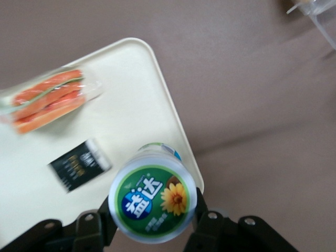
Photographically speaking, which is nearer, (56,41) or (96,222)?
(96,222)

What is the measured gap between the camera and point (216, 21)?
28.2 cm

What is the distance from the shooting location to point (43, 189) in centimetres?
33.9

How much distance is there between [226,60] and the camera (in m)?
0.29

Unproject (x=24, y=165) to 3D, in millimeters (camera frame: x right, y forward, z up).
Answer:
(-245, 335, -65)

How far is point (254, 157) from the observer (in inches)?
12.03

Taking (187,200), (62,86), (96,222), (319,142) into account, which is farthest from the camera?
(319,142)

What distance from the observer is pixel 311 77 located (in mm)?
283

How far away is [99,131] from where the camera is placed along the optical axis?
0.32 m

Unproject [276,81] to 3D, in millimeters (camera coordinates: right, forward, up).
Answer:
(151, 288, 64)

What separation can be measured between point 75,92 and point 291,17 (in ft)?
1.05

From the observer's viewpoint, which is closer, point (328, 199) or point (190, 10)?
point (190, 10)

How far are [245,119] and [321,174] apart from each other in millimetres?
142

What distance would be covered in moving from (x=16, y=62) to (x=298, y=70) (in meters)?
0.42

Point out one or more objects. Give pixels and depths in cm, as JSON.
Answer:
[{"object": "gum", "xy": [152, 202], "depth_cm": 12.2}]

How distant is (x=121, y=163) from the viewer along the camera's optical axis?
32.1 cm

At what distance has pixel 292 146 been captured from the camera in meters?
0.30

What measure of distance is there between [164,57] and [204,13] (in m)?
0.08
